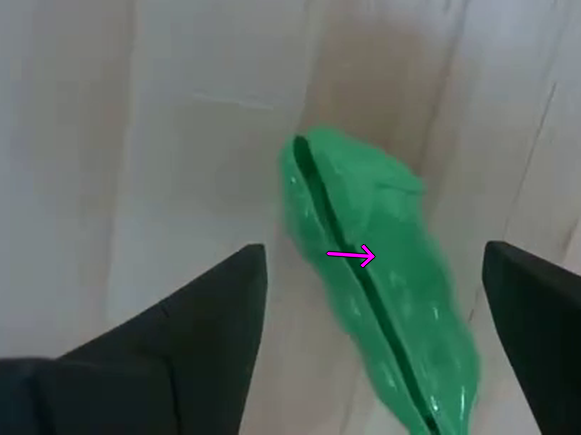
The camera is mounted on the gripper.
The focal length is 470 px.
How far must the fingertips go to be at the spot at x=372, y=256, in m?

About 0.003 meters.

